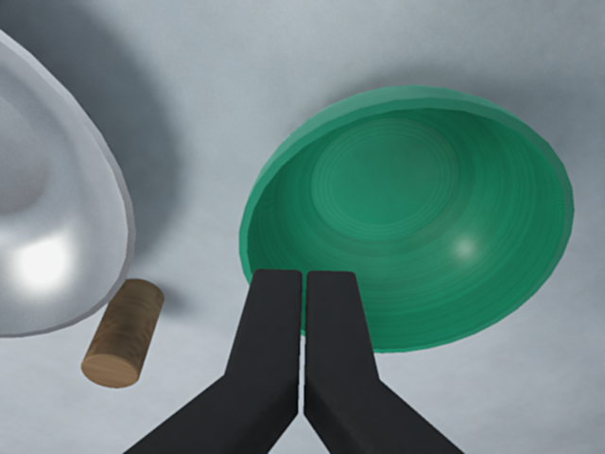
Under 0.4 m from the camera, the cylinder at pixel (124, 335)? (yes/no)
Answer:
yes
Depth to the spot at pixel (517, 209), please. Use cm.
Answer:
Close to 18.1 cm.
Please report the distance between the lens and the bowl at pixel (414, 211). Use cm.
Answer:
The depth is 21.0 cm.
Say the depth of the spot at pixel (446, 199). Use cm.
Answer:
20.5 cm from the camera.
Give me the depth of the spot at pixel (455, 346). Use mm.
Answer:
About 279 mm from the camera.
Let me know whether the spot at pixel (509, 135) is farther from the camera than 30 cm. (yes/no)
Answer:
no
